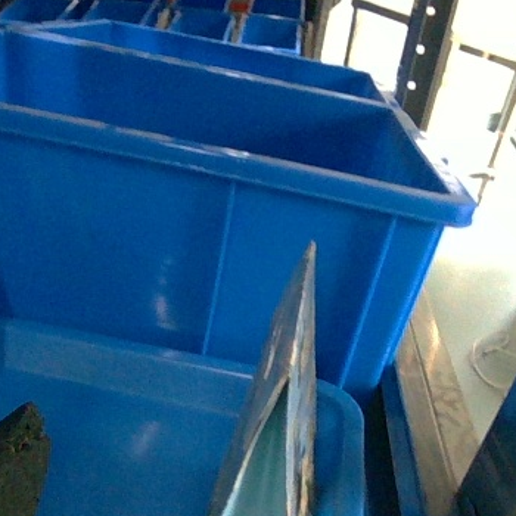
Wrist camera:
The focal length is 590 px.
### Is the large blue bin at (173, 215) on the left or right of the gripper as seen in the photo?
Compared with the jaws, the large blue bin at (173, 215) is off to the left.

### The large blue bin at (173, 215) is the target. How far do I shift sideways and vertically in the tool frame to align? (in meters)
The sideways and vertical offset from the gripper's axis to the large blue bin at (173, 215) is 0.054 meters to the left and 0.074 meters down.

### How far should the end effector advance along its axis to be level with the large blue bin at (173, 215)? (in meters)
Counting only the direction the gripper points, the large blue bin at (173, 215) is ahead of the jaw tips by 0.266 meters.

